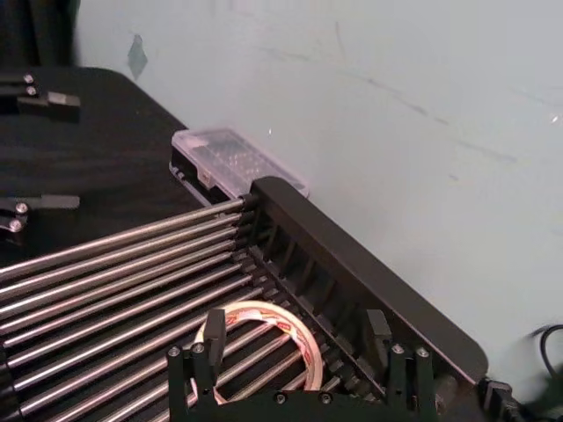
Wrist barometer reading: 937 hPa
(1) Guess how far the point at <194, 298> is from the lens. Reply in plain English.
Solution: The photo places the point at <194, 298> at a depth of 28.2 centimetres.
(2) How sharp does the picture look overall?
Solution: Slightly soft and grainy.
(3) What's the distance from my viewpoint to the point at <320, 347>? Reply in plain English.
Solution: Looking through the camera, the point at <320, 347> is about 27.6 centimetres away.
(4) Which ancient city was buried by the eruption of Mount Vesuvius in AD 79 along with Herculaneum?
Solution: Pompeii was buried by that eruption.
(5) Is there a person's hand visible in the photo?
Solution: No, there isn't.
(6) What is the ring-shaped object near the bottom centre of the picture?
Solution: It looks like a roll of tape.
(7) I want to know how far the tape at pixel <265, 312> is from the camera. Reply in plain English.
Solution: The camera's distance to the tape at pixel <265, 312> comes out to 27.7 centimetres.
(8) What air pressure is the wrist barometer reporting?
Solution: The wrist barometer is reporting 937 hPa.
(9) how far away is the point at <419, 138> from the camera in this shot
Reply in plain English.
Solution: By my estimate, the point at <419, 138> is 29.3 centimetres from the camera.
